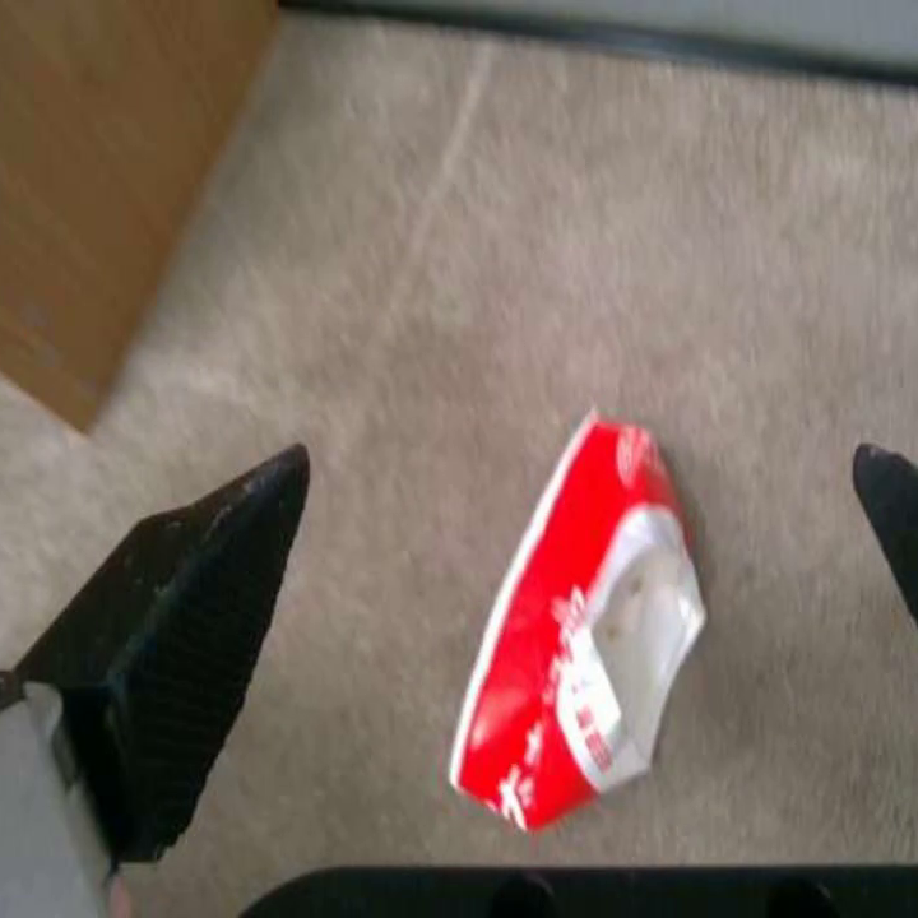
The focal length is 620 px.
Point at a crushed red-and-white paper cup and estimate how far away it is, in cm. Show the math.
Location: (598, 616)
Opposite edges: (498, 596), (680, 666)
Size in the image = sqrt((680 - 498)^2 + (666 - 596)^2) = 195 px
Physical size ≈ 9.1 cm
Distance from the camera = focal length * physical size / size in the image = 620 * 9.1 / 195 = 28.9 cm
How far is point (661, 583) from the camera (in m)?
0.286
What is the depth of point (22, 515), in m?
0.418
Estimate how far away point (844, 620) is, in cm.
29.6
